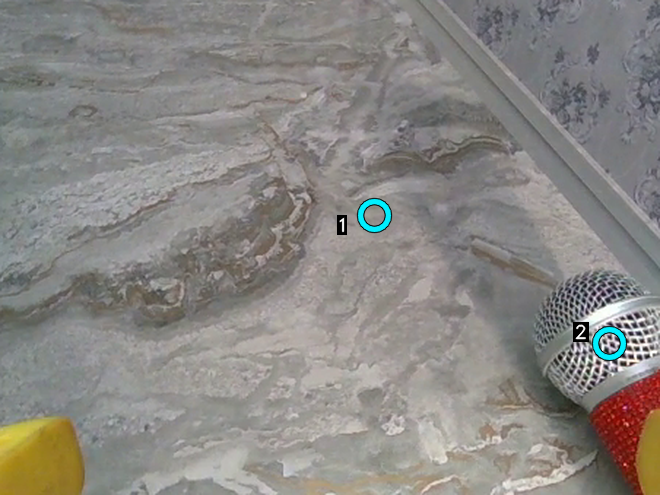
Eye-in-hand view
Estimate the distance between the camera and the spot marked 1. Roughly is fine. 28 cm
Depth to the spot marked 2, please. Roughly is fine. 19 cm
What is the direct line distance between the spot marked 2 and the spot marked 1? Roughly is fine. 13 cm
